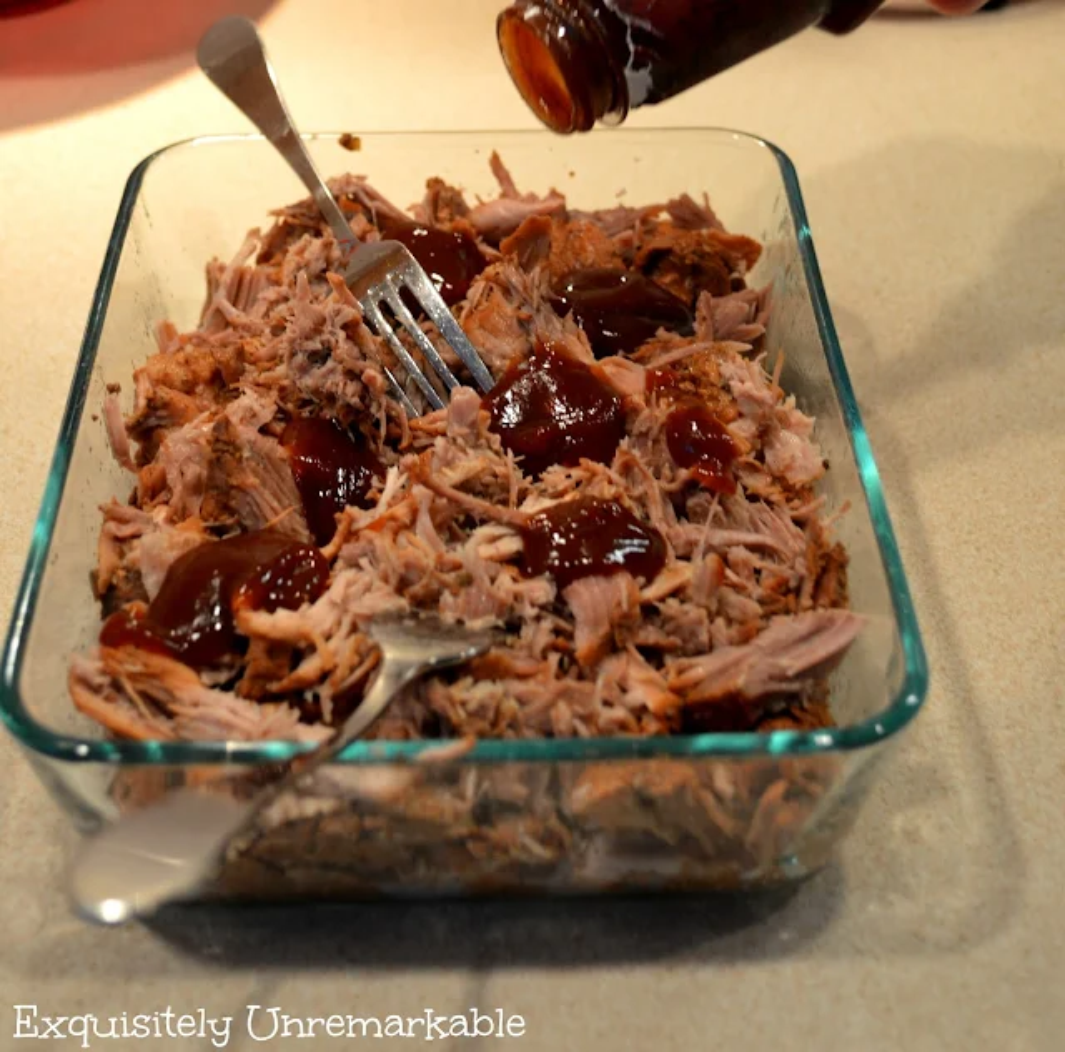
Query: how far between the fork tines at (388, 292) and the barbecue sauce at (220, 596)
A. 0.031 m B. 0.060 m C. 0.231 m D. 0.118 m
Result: D.
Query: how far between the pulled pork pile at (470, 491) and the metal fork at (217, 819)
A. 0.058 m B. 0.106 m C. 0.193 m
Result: B.
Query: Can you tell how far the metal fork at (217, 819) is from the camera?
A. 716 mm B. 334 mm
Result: B.
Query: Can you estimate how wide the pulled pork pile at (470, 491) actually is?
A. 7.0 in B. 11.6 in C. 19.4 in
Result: A.
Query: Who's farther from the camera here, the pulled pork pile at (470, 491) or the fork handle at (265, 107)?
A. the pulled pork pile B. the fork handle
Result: B.
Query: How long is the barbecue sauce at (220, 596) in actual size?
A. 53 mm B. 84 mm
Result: A.
